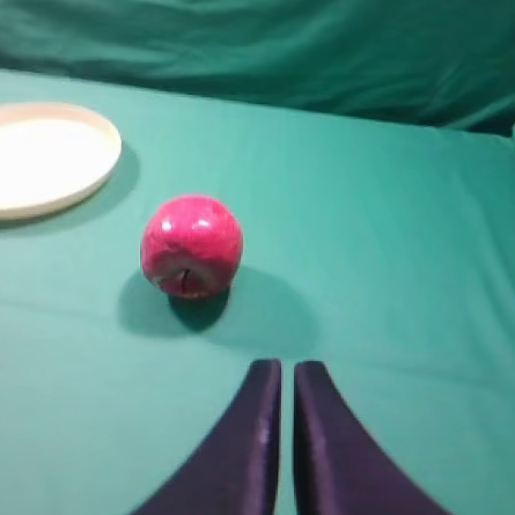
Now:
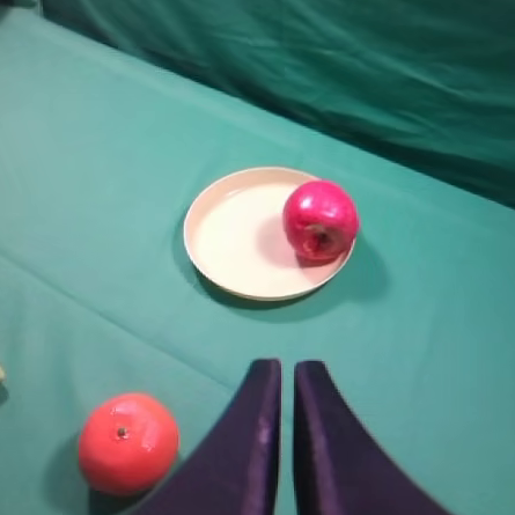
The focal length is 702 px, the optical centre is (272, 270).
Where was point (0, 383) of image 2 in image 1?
out of view
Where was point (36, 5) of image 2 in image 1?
out of view
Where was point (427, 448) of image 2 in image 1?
[238, 312]
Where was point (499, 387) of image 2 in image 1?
[298, 247]
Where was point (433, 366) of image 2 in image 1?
hidden
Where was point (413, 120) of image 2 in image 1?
[160, 43]
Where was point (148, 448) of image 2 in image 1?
out of view
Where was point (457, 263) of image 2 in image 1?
[233, 157]
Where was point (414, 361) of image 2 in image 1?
hidden
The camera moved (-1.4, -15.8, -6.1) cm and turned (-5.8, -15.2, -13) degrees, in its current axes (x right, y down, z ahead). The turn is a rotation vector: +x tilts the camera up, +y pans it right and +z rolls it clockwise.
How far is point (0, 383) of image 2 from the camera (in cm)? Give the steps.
Match in image 1: out of view, so can't triangulate
Depth ~ 60.3 cm
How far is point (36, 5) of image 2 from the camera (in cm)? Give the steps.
Match in image 1: out of view, so can't triangulate
Depth ~ 103.3 cm
